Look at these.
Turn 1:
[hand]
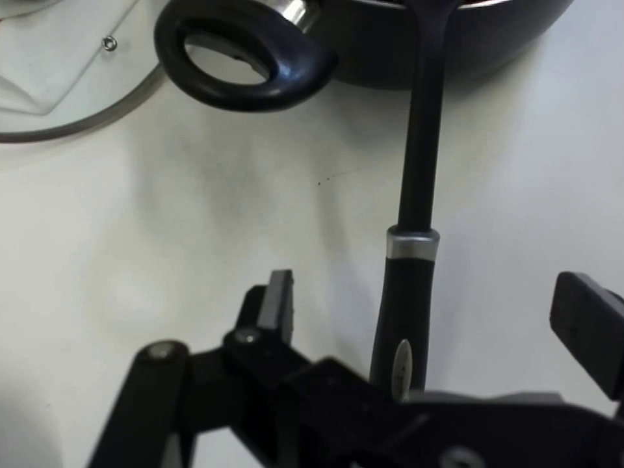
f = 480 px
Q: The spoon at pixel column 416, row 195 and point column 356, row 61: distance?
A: 9.7 cm
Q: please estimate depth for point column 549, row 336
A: 28.3 cm
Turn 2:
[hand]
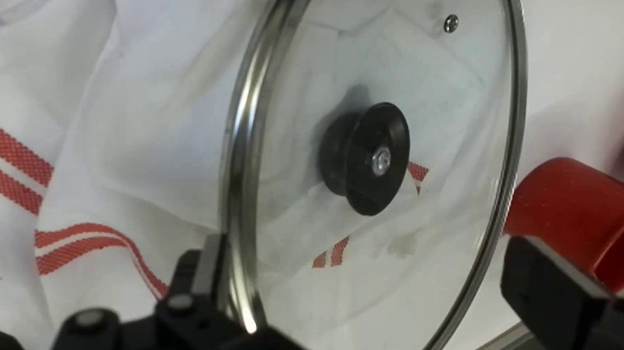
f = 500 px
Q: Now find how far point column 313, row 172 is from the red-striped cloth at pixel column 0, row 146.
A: 14.7 cm
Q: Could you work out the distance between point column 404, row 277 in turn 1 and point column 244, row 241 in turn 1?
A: 11.5 cm
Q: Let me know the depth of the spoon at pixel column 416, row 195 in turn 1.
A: 22.0 cm
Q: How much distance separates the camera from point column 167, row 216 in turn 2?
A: 24.5 cm
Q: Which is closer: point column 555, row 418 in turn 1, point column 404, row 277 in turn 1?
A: point column 555, row 418 in turn 1
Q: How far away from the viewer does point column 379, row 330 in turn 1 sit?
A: 24.2 cm
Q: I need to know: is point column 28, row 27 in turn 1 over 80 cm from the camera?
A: nope
